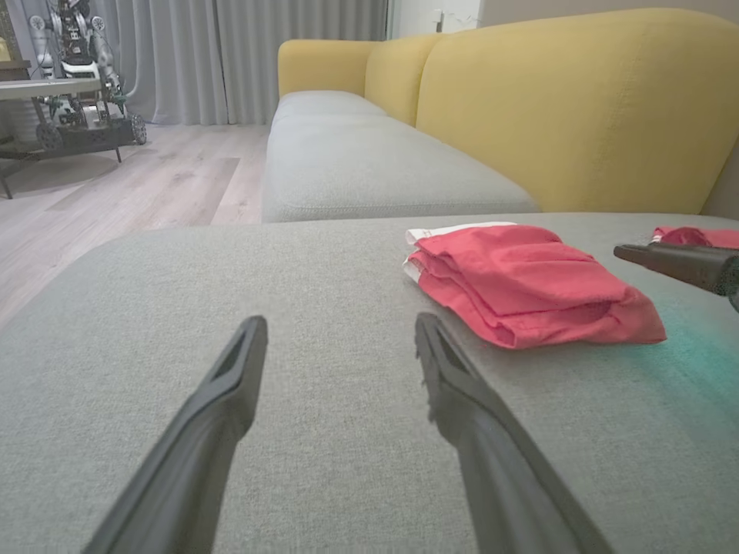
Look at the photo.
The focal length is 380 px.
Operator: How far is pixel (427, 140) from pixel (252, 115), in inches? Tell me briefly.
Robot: Pixel (427, 140) and pixel (252, 115) sit about 119.0 inches from each other.
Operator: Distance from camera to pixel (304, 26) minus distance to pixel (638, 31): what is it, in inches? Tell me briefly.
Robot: Subtracting the depth of pixel (638, 31) from that of pixel (304, 26) gives 106.0 inches.
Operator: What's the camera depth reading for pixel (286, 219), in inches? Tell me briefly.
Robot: In camera coordinates, pixel (286, 219) has a depth of 28.0 inches.
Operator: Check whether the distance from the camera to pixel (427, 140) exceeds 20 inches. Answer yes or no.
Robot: yes
